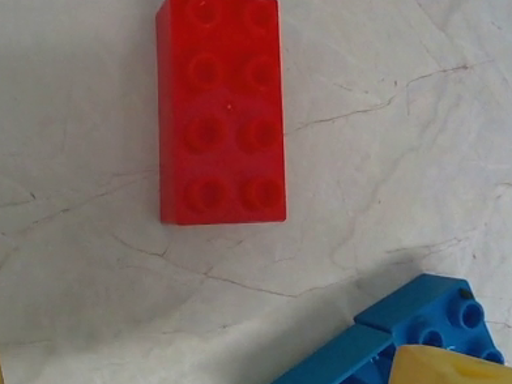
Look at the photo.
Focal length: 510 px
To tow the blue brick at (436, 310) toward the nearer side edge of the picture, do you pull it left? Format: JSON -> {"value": "no"}
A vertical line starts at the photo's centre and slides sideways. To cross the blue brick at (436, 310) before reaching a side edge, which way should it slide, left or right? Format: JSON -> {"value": "right"}
